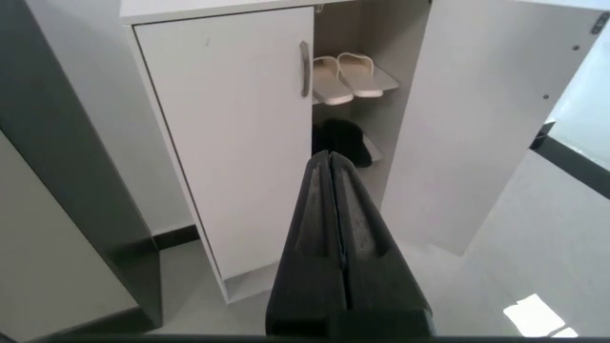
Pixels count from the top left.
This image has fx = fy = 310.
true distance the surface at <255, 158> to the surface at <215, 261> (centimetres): 28.0
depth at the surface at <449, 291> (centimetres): 87.3
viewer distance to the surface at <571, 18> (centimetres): 41.3
